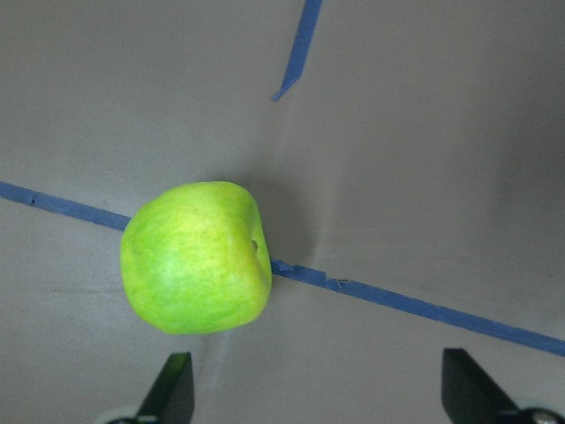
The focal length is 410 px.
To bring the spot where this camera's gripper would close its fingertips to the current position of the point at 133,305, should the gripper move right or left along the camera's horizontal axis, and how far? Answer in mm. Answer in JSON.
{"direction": "left", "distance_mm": 83}

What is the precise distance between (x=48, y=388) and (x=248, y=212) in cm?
19.1

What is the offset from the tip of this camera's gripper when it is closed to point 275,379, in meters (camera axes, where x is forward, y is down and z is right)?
(0.105, 0.050, -0.017)

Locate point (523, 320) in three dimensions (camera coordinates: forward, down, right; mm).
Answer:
(258, 68, 151)

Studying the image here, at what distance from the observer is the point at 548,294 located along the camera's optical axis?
10.10 inches

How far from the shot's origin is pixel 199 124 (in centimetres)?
25.3

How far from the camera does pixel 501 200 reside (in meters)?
0.252

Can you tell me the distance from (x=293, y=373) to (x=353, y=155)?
144 mm

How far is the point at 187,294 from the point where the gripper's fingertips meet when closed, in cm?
6.4

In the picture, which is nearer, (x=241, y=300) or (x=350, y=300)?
(x=241, y=300)

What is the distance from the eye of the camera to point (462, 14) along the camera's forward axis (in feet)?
0.801

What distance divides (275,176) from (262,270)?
7.1 centimetres

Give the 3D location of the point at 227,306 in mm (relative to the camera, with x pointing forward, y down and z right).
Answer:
(190, 44, -26)

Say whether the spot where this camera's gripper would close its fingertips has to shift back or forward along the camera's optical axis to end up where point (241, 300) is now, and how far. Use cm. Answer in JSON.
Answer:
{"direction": "forward", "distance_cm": 3.1}

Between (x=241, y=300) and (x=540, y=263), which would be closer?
(x=241, y=300)

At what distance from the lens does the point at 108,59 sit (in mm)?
251

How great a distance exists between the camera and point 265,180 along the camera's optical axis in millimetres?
255

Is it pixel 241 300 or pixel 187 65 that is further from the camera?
pixel 187 65

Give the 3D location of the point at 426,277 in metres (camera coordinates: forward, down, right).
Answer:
(0.257, 0.041, 0.089)

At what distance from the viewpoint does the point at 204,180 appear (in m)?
0.256

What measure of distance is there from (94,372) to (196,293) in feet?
0.446

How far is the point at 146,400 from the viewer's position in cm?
11.4

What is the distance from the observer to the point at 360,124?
25.1cm

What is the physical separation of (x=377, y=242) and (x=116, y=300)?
0.170 metres

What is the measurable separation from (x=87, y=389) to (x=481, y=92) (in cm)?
31.2
